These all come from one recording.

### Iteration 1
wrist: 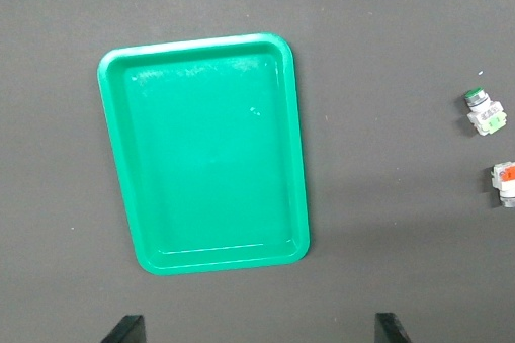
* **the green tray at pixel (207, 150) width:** 263 mm

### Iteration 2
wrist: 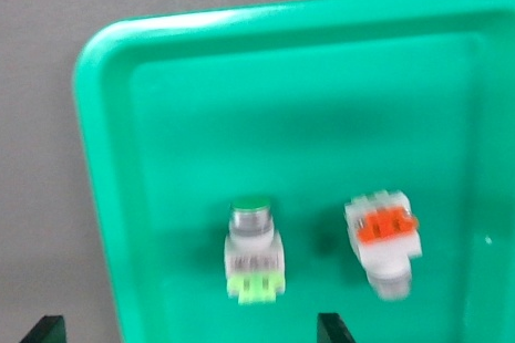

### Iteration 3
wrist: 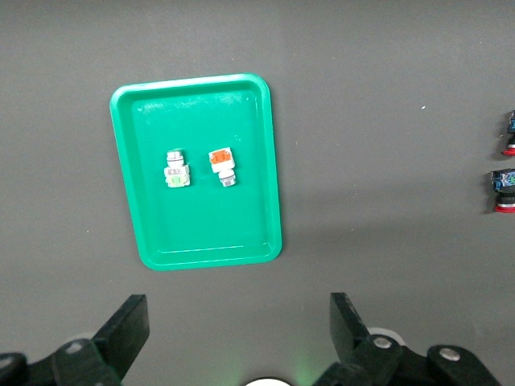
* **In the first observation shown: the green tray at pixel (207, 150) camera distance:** 575 mm
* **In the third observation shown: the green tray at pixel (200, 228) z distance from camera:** 587 mm
